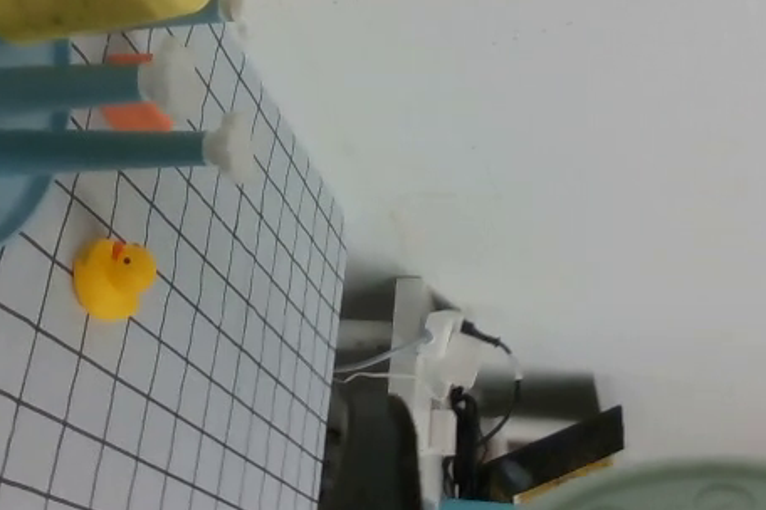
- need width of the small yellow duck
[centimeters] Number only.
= 4.2
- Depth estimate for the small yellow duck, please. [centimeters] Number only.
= 54.6
